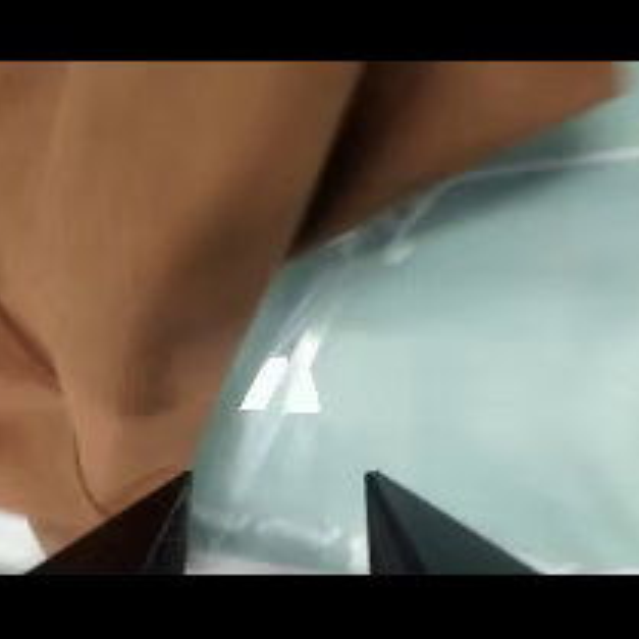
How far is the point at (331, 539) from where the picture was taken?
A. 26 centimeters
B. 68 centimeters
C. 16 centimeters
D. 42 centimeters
A. 26 centimeters
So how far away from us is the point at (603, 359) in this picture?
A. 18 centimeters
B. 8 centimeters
A. 18 centimeters
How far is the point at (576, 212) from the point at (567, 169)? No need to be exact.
1 centimeter.
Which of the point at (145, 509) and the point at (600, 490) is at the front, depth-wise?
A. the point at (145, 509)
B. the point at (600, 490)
A. the point at (145, 509)
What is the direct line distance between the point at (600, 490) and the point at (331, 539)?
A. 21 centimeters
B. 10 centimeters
B. 10 centimeters
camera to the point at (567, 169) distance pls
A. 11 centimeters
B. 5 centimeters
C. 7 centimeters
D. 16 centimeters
D. 16 centimeters
